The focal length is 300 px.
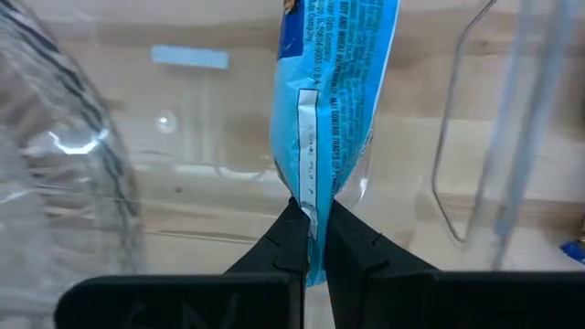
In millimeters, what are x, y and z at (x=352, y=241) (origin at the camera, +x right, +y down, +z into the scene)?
(14, 18, 71)

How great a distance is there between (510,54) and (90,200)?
271mm

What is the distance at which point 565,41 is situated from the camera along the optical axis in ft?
0.52

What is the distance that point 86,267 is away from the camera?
20.8 centimetres

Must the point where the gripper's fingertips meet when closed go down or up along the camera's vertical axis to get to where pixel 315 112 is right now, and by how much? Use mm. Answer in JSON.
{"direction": "up", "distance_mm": 34}

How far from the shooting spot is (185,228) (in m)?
0.20

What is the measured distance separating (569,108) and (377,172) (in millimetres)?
111

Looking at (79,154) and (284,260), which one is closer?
(284,260)

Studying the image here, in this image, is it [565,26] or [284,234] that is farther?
[565,26]

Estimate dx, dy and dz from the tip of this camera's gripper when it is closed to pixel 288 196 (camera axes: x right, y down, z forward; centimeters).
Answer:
(-1.3, 0.1, 7.9)

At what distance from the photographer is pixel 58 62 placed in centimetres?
17.7

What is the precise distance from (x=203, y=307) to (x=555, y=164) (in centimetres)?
21.5

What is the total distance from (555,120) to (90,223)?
0.30 meters

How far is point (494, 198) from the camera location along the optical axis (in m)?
0.18

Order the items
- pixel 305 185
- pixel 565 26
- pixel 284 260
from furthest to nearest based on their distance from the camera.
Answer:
pixel 565 26, pixel 305 185, pixel 284 260

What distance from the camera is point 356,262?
63 millimetres

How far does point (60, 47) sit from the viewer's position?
0.576ft

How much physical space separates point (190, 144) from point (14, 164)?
120mm

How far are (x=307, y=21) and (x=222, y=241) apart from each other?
0.15m

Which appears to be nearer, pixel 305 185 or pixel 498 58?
pixel 305 185

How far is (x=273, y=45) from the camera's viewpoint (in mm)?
169

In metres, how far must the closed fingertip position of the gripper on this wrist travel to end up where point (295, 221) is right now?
0.03

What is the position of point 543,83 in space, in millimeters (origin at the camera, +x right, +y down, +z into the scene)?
(139, -45, 163)

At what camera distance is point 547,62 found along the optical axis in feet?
0.53

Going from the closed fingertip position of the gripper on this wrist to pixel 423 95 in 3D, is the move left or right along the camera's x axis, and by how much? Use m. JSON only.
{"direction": "right", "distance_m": 0.065}

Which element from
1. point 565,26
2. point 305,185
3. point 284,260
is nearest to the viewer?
point 284,260

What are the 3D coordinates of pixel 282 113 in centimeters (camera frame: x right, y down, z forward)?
(-0.3, -1.6, 9.4)
